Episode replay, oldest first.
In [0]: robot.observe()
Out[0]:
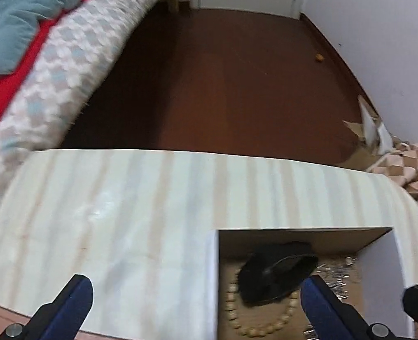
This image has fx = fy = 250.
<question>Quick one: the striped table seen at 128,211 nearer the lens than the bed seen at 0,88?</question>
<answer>yes</answer>
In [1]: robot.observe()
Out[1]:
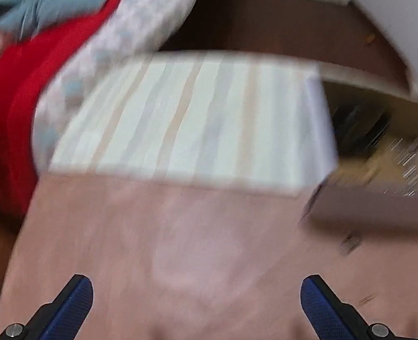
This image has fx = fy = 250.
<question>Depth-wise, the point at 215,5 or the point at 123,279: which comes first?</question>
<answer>the point at 123,279</answer>
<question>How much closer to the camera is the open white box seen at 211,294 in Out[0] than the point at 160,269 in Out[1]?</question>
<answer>1.3 in</answer>
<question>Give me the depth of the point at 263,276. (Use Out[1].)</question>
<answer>about 7.2 in</answer>
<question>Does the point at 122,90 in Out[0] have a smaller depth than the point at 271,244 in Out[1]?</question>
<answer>no</answer>
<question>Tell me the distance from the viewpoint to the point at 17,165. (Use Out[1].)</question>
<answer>about 12.0 in</answer>
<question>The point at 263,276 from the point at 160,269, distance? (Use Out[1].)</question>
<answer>about 3.3 in</answer>
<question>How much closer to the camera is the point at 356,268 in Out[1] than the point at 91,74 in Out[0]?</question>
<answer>11.3 in</answer>
